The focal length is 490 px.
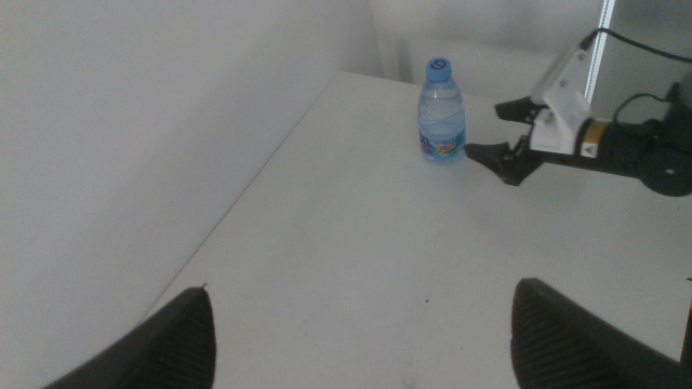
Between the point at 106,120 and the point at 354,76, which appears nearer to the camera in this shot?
the point at 106,120

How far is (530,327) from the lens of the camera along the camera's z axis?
0.352 feet

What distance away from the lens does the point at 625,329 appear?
1.739ft

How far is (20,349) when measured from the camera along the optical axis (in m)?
0.530

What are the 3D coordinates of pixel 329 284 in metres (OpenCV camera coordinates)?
(-0.029, 0.116, 0.645)

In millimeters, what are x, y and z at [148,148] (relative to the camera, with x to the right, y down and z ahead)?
(-247, -59, 599)

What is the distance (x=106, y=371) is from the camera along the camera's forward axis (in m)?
0.080

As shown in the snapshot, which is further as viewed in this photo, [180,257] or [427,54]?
[427,54]

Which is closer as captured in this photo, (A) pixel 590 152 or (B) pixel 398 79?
(A) pixel 590 152

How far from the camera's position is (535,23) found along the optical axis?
81.1cm

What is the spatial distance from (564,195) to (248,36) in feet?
1.585

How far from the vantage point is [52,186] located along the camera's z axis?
509mm

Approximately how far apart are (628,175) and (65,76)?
1.895 ft

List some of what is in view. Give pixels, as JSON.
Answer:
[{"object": "water bottle", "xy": [441, 112]}]

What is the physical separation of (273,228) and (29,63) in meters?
0.369

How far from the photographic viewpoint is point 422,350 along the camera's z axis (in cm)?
56.5

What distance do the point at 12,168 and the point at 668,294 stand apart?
69.2 cm

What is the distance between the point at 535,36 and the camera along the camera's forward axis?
82.8cm
